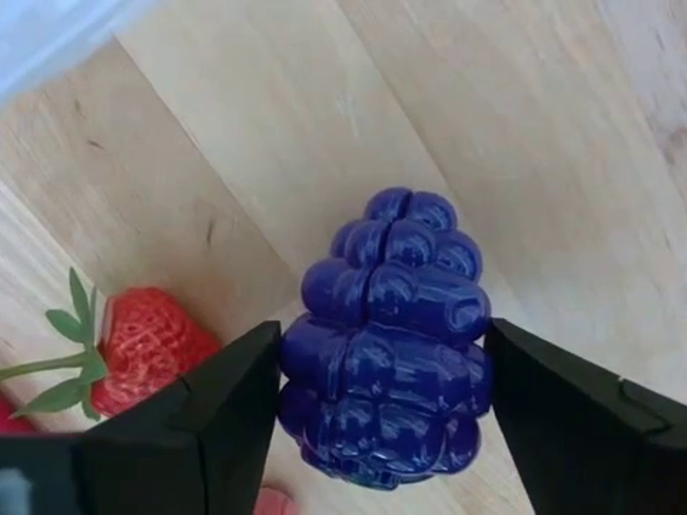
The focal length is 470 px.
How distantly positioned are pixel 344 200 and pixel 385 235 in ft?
0.07

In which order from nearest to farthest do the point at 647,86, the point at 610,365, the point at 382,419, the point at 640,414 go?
the point at 640,414
the point at 382,419
the point at 647,86
the point at 610,365

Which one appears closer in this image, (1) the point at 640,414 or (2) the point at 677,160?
(1) the point at 640,414

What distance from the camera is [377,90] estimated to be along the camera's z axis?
10.7 cm

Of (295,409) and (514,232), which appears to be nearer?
(295,409)

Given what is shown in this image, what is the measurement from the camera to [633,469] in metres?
0.06

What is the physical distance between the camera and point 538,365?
80mm

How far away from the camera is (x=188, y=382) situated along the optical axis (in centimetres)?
7.2

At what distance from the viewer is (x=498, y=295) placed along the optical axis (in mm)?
123

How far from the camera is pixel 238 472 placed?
0.239 ft

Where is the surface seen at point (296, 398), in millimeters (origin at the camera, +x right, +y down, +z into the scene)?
(-10, 29, 95)

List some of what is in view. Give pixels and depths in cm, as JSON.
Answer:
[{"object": "strawberry", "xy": [136, 348], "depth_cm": 10.4}]

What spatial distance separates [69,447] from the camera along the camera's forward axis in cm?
3.5

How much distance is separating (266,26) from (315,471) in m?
0.13

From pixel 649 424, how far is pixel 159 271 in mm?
111

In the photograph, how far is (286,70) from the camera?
0.349ft

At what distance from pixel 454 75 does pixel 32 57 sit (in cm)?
9.9

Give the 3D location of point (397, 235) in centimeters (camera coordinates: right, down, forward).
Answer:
(1.1, -0.5, 9.7)
